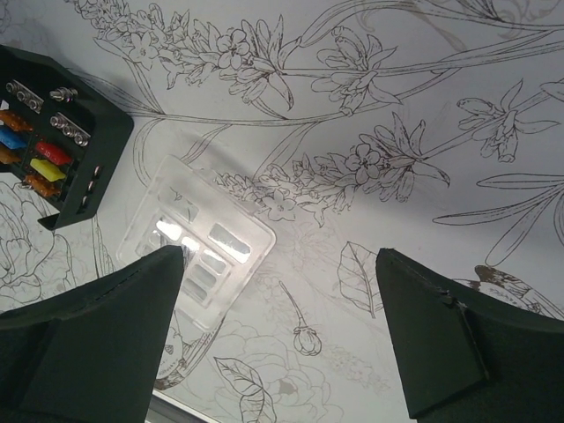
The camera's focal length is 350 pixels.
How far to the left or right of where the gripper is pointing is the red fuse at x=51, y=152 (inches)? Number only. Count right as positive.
-5
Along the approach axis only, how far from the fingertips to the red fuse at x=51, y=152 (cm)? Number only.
8
